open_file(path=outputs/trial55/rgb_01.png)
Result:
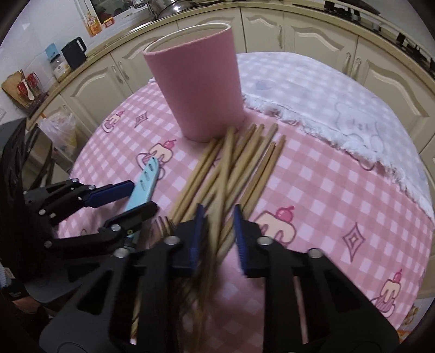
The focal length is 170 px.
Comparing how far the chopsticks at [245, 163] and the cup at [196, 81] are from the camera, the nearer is the cup.
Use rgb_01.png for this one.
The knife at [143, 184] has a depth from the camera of 162 millimetres.
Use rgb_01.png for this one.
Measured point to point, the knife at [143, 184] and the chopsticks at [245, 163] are 106 millimetres apart.
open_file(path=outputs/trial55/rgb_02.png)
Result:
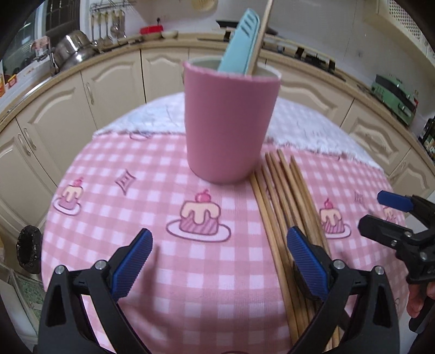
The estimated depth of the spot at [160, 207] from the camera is 148 millimetres.
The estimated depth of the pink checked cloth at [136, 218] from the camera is 138 millimetres.
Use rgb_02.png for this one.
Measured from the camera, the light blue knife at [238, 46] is 128 millimetres away.
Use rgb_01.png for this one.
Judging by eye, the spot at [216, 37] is 95 millimetres from the camera.
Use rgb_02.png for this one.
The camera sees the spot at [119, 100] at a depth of 845 millimetres.
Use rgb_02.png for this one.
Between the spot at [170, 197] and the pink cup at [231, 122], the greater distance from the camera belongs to the spot at [170, 197].
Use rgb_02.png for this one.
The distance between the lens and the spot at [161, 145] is 202 millimetres.
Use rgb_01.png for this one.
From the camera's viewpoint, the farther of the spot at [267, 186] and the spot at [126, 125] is the spot at [126, 125].
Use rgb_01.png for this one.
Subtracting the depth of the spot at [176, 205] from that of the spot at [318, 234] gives -35 millimetres.
